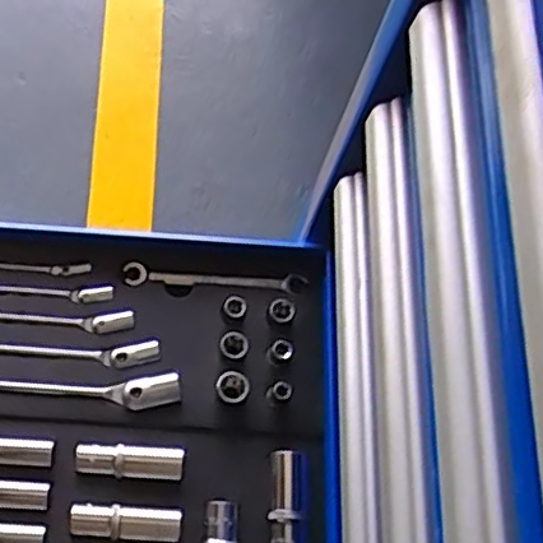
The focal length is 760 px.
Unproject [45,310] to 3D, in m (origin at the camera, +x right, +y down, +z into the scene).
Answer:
(-0.175, 0.030, 0.572)

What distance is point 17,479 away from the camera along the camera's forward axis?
514 millimetres

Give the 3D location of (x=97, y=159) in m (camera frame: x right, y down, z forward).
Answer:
(-0.305, -0.195, 1.322)

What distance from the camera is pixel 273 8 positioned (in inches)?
57.95

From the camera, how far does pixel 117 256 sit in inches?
23.48

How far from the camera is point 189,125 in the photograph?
1.383 meters

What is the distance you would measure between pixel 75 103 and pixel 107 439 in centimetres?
92.2

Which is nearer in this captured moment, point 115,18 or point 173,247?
point 173,247

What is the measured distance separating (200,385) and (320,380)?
0.090m

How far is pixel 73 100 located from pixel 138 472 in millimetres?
947

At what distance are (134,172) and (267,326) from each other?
80.6 cm

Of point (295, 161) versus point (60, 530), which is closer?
point (60, 530)

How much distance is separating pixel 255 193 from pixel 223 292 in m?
0.706

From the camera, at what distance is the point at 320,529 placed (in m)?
0.532

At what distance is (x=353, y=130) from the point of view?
0.512 m

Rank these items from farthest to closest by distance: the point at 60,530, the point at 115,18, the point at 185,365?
the point at 115,18 > the point at 185,365 > the point at 60,530

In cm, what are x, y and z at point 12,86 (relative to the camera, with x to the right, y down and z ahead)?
(-45.9, -32.8, 132.7)

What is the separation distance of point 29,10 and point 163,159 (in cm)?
38.3

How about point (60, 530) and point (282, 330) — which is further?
point (282, 330)

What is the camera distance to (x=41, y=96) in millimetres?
1323

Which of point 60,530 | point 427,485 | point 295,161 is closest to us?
point 427,485

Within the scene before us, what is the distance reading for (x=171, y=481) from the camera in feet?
1.744

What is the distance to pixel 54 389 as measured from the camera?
54.8 centimetres
